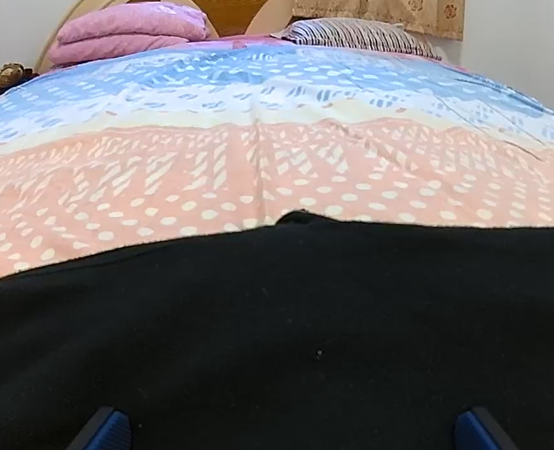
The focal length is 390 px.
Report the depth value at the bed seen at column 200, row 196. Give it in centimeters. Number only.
22.9

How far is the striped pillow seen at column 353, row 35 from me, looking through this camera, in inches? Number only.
50.8

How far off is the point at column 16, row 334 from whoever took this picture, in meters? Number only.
0.111

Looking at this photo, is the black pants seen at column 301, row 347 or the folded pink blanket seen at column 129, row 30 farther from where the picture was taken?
folded pink blanket

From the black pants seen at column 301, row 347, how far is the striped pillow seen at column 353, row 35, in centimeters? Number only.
142.1

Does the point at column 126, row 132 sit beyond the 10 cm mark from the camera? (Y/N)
Y.

